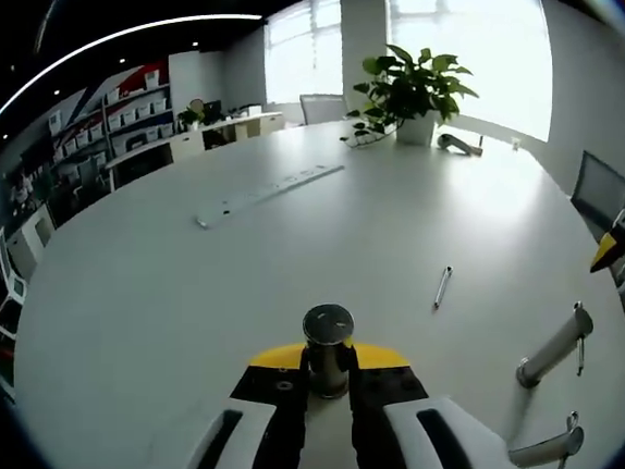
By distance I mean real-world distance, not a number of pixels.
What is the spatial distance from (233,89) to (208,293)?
543.8 centimetres

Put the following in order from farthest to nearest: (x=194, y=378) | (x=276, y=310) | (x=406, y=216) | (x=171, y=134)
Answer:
(x=171, y=134), (x=406, y=216), (x=276, y=310), (x=194, y=378)

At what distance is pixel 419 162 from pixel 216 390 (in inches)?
22.05

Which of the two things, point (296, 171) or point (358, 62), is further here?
point (358, 62)

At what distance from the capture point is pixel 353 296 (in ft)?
0.567

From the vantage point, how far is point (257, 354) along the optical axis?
134mm

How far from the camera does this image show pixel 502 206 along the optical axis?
0.294 meters

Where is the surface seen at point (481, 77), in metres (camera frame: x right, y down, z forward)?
(1.584, -1.529, 1.318)

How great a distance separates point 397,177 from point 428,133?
16.56 inches

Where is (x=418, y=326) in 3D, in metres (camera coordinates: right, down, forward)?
(0.076, 0.066, 0.142)

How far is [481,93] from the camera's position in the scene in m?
1.405

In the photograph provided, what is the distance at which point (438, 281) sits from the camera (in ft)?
0.578

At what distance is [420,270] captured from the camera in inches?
7.48

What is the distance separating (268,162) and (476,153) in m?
0.719

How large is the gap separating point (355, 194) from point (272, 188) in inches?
5.31

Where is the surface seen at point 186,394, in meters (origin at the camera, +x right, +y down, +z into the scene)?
(-0.084, 0.103, 0.104)

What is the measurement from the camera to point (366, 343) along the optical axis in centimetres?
13.7

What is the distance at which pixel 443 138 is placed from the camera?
0.642 meters

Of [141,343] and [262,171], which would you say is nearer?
[141,343]

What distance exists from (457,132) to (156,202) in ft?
5.167

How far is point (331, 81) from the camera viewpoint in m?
2.657

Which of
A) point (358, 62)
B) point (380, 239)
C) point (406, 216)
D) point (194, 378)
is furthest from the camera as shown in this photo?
point (358, 62)
